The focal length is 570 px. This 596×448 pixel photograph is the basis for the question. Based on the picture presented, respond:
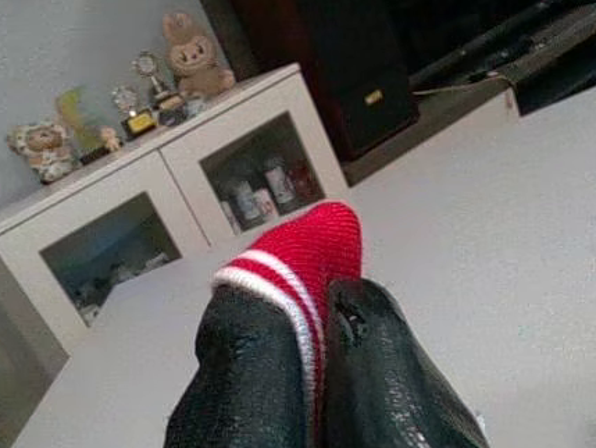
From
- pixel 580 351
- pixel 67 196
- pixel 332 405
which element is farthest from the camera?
pixel 67 196

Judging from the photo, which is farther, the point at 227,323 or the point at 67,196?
the point at 67,196

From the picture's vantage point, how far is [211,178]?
4.186 ft

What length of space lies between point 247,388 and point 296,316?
1.6 cm

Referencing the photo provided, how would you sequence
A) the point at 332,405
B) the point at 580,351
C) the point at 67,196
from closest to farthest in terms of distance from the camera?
the point at 332,405, the point at 580,351, the point at 67,196

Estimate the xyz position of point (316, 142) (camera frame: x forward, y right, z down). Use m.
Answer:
(1.372, 0.041, -0.194)

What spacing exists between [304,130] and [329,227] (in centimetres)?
127.2

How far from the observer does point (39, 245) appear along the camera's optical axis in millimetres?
1089

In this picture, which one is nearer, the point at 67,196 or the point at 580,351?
the point at 580,351

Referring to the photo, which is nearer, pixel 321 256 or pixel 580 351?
pixel 321 256

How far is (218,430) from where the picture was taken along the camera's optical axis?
60mm

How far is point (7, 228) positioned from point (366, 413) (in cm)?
114.9

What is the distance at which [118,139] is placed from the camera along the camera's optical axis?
56.89 inches

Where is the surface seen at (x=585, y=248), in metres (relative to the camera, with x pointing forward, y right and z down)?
(0.524, 0.259, 0.023)

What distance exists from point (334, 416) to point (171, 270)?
36.94 inches

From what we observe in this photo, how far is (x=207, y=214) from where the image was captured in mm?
1256

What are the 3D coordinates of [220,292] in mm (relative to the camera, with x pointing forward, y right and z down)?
(81, -11, 10)

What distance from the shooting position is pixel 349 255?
0.337 feet

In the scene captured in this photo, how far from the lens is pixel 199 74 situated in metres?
1.53

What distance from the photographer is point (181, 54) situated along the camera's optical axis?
150.0 cm

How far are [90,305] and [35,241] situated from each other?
0.713ft

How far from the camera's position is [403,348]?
7.4 centimetres
